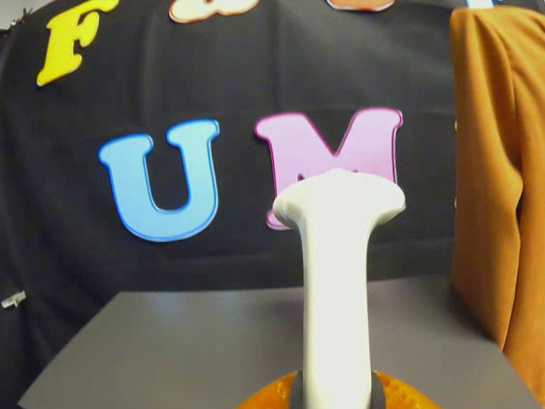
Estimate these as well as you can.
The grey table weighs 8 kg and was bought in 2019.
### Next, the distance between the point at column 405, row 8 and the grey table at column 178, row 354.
roughly 1025 millimetres

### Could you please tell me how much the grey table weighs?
The grey table weighs 8 kg.

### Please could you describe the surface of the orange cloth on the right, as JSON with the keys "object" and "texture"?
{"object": "orange cloth", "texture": "soft folds"}

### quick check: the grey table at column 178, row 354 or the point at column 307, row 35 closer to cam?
Should be the grey table at column 178, row 354.

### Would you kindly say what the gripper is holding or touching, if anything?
Nothing that can be seen

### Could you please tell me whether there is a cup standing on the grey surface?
No, there is no cup on the grey surface.

